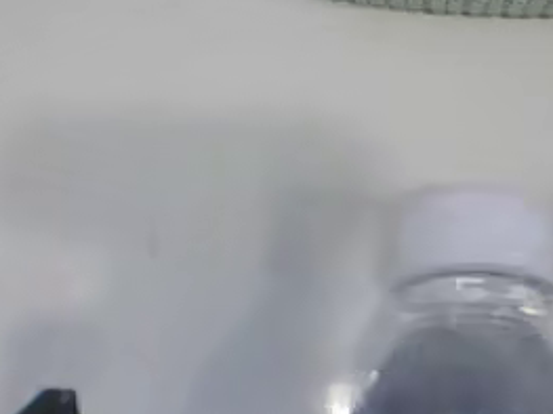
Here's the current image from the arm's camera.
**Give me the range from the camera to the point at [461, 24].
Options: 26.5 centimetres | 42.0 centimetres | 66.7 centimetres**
26.5 centimetres

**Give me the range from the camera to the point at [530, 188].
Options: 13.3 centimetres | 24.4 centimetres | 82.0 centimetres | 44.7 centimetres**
24.4 centimetres

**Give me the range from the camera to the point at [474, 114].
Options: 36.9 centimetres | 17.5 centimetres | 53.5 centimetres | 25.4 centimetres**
25.4 centimetres

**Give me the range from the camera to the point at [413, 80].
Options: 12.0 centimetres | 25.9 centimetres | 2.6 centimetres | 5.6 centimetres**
25.9 centimetres

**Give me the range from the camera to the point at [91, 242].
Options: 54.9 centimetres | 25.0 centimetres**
25.0 centimetres

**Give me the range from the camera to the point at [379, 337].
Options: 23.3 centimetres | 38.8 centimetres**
23.3 centimetres

